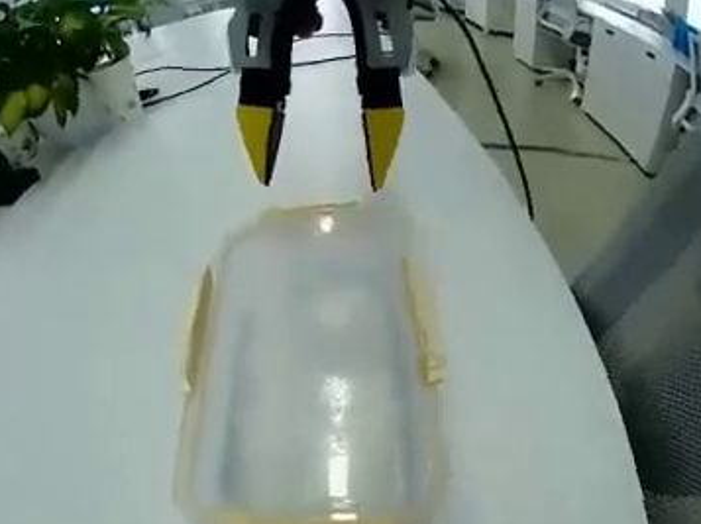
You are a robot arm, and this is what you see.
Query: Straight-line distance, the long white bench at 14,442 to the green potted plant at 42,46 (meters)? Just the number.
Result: 0.534
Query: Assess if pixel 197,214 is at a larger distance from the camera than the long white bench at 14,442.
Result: Yes.
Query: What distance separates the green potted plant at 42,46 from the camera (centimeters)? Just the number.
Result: 41.5
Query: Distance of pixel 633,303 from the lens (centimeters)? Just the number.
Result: 25.0
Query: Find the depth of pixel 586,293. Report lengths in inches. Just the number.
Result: 11.4
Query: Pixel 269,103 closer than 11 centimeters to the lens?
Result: No.
